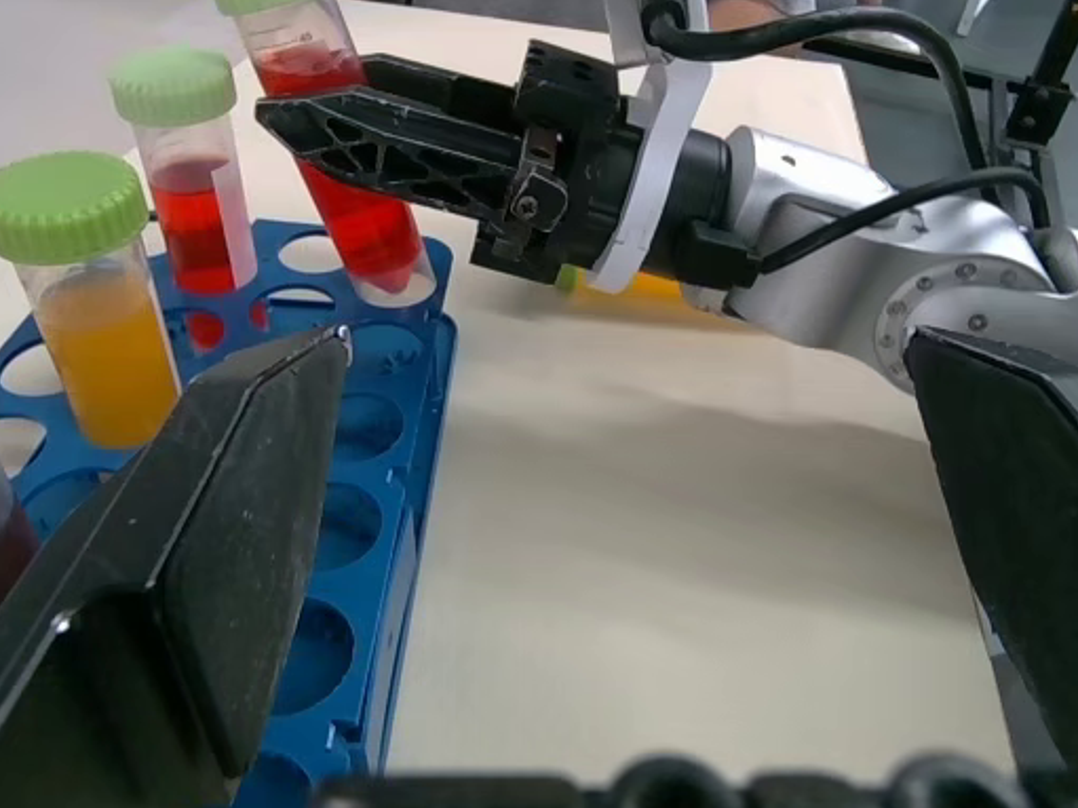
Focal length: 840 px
[request] narrower than 18 millimetres, the green cap at (176, 87)? (yes/no)
[reply] No
